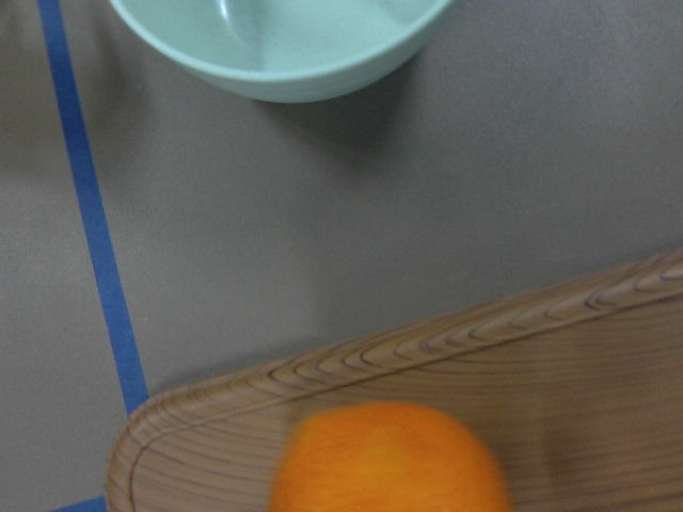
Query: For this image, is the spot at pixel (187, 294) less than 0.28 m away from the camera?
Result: Yes.
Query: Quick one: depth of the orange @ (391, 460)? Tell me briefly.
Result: Somewhere near 0.133 m.
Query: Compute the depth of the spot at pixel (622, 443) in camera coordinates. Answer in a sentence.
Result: It's roughly 0.164 m from the lens.
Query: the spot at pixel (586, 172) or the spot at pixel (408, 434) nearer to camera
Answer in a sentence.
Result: It looks like the spot at pixel (408, 434) is nearer.
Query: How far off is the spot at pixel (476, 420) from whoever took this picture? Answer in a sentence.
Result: I'd say 0.169 m.
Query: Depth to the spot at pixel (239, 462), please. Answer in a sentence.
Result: It's 0.175 m away.
